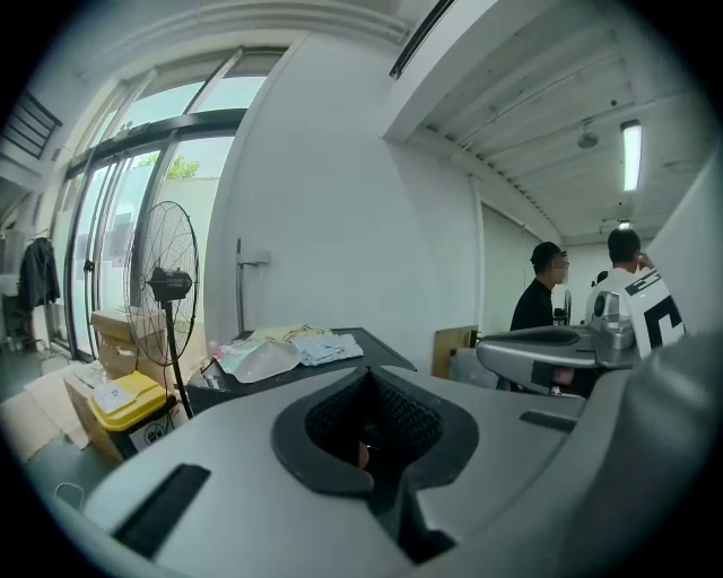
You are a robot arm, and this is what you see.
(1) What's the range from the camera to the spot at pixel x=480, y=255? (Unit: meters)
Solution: About 1.681 meters.
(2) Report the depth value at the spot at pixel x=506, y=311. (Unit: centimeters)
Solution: About 207.9 centimeters.
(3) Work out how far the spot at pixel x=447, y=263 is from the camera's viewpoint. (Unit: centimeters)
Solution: About 148.7 centimeters.
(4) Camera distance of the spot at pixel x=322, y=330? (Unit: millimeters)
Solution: About 706 millimeters.
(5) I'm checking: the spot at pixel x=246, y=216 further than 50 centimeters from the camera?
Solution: Yes.
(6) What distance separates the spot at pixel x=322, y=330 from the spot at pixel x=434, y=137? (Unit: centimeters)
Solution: About 201.2 centimeters.
